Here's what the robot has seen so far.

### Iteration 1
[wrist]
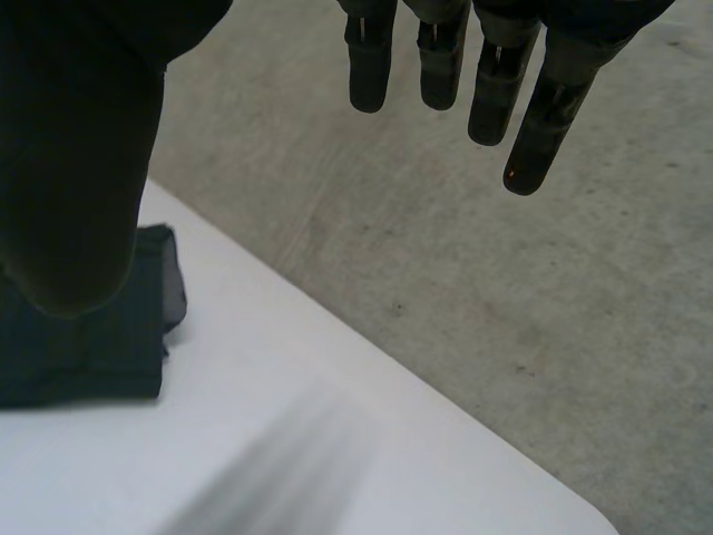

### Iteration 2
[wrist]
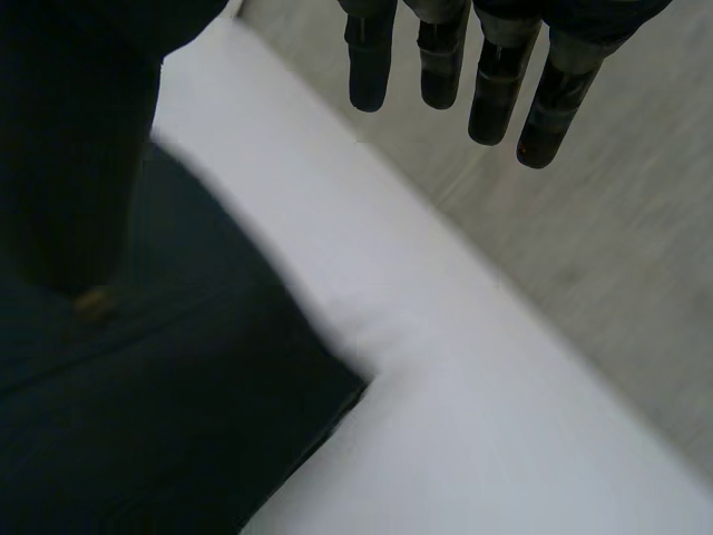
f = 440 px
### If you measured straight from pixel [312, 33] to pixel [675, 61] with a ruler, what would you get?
about 55.3 cm

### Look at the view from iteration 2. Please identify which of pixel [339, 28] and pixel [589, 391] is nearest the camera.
pixel [589, 391]

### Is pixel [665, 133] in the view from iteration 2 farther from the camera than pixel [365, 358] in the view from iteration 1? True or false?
false

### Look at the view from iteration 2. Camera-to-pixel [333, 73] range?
about 76.1 cm

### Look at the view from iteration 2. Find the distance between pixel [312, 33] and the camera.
about 77.8 cm

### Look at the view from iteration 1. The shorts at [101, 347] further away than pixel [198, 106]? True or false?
false

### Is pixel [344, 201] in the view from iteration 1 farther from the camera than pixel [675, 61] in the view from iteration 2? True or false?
true

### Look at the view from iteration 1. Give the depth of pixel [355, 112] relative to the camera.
about 67.6 cm

